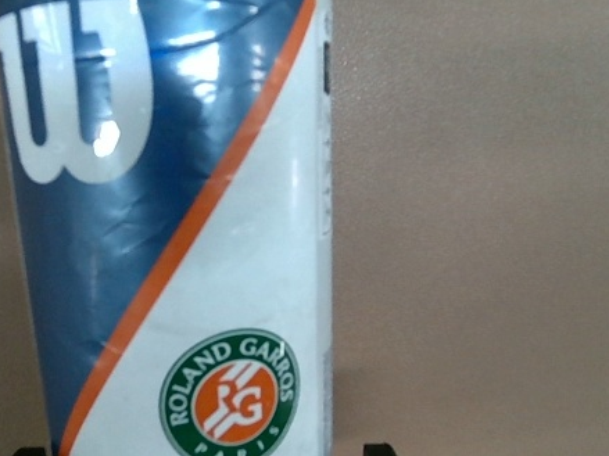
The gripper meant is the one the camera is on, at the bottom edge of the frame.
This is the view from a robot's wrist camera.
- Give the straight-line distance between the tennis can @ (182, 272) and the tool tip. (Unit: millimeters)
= 88
